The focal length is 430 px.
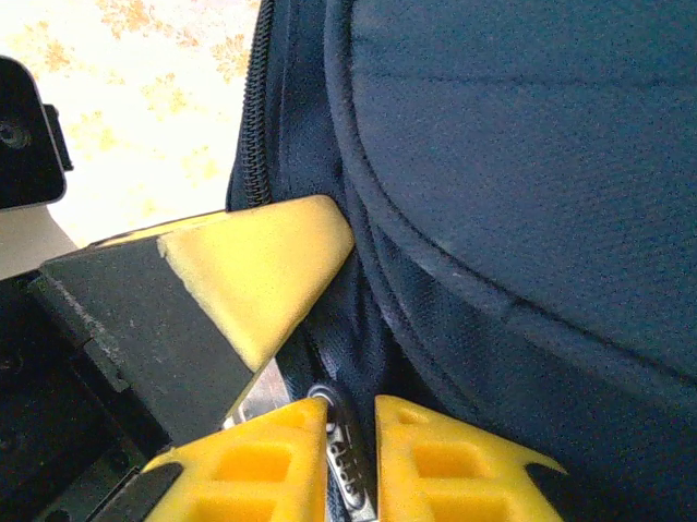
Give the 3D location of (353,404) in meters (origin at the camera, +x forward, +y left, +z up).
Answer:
(0.100, -0.001, -0.034)

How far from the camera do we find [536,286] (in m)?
0.061

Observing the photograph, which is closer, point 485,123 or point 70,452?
point 485,123

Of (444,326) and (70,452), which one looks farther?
(70,452)

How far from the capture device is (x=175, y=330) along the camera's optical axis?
0.095 metres

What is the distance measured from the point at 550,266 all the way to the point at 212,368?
7.2 cm

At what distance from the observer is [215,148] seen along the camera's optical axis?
0.547 metres

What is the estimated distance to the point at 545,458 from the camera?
0.065 m

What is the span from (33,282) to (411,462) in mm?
105

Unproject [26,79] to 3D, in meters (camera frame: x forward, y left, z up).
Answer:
(0.129, 0.098, 0.055)

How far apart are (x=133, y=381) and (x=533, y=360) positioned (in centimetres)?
9.0

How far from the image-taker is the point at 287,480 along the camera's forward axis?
6.0 centimetres

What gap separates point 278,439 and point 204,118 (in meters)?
0.526

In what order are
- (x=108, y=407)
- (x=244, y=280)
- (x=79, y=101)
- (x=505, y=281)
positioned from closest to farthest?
(x=505, y=281) → (x=244, y=280) → (x=108, y=407) → (x=79, y=101)

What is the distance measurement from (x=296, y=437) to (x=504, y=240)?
4.7 centimetres

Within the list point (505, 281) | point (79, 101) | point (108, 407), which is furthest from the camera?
point (79, 101)

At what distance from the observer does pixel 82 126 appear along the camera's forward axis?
1.556 feet

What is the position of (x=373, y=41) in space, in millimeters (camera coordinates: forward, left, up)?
(78, -5, 41)

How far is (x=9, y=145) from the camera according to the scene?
12.3cm

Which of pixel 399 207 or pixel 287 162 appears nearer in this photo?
pixel 399 207

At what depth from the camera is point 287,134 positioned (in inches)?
4.17

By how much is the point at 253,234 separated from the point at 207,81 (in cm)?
48.9

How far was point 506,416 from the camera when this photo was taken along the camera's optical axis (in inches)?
2.90
